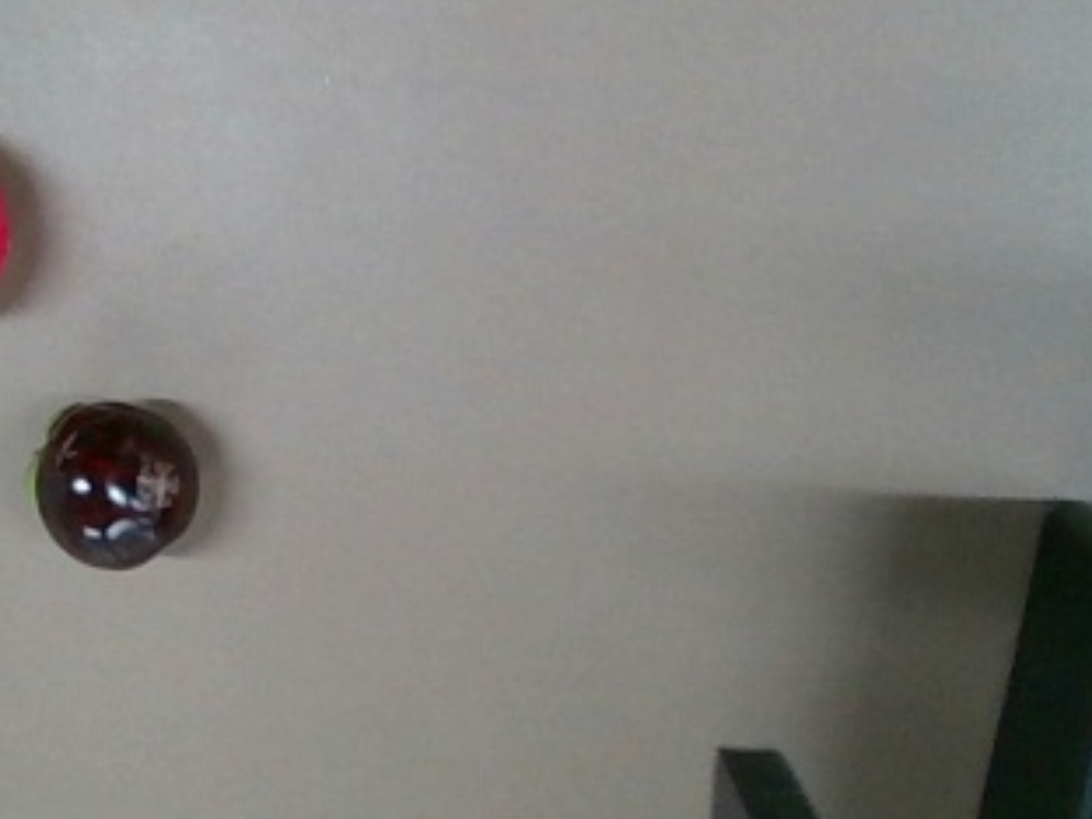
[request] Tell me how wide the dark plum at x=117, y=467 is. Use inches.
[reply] 2.3 in
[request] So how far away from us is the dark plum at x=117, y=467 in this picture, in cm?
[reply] 49.0 cm
